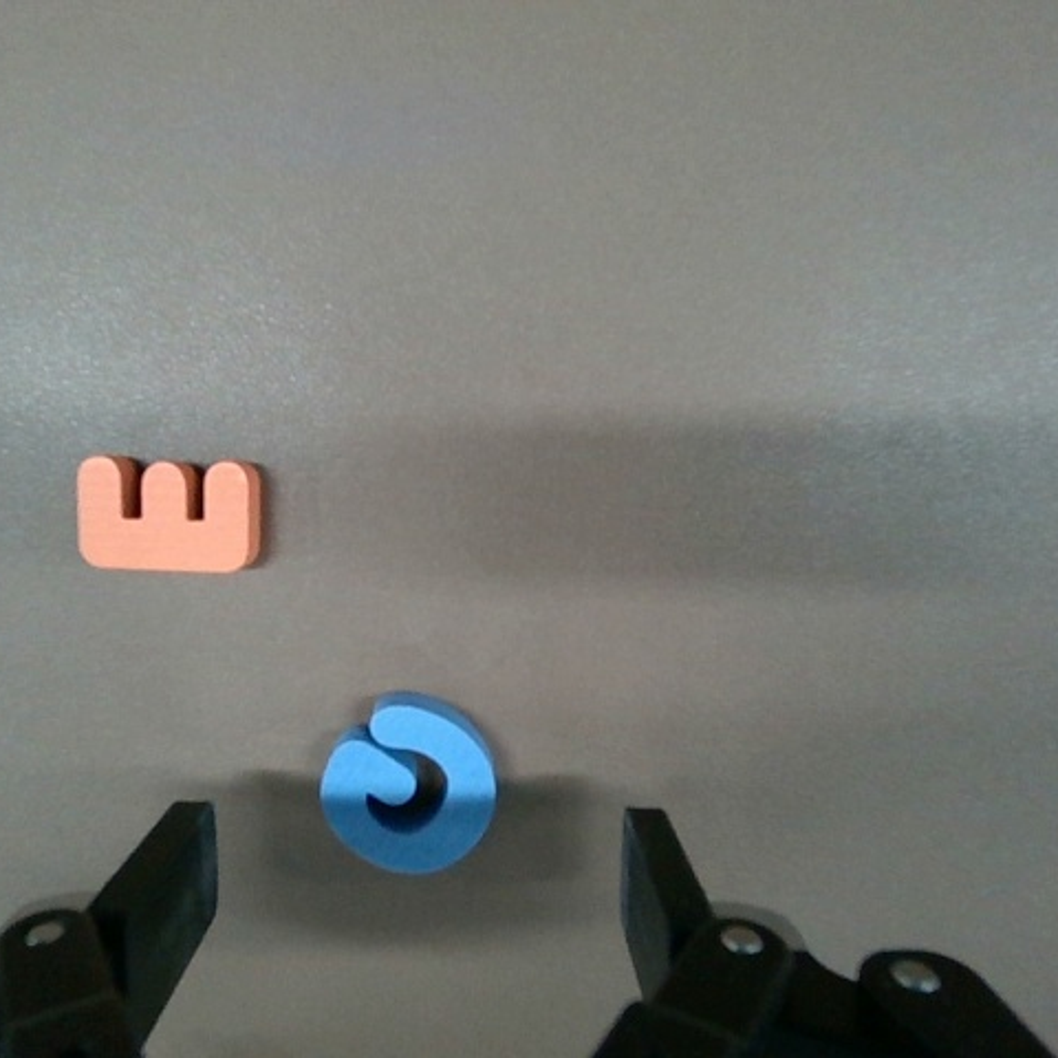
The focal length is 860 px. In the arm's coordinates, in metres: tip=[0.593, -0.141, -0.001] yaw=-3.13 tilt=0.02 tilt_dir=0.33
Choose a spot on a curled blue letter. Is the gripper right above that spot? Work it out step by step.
Curled blue letter: pixel (404, 827)
Spot straight below the gripper: (418, 861)
Error right in the picture ≈ -0.002 m
Error up in the picture ≈ 0.008 m
Picture right, in the arm's axes = (cos(yaw), sin(yaw)) = (cos(-3.13), sin(-3.13)) = (-1.000, -0.012)
Picture up, in the arm's axes = (-sin(yaw), cos(yaw)) = (0.012, -1.000)
Move = error right * picture right + error up * picture up = -0.002 * (-1.000, -0.012) + 0.008 * (0.012, -1.000) = (0.002, -0.008) m
New position = tip + move = (0.593, -0.141) + (0.002, -0.008) = (0.595, -0.149) m
Length of the move = sqrt(0.002^2 + (-0.008)^2) = 0.008 m
Lined up (within 0.02 m)? 0.008 < 0.02, so yes
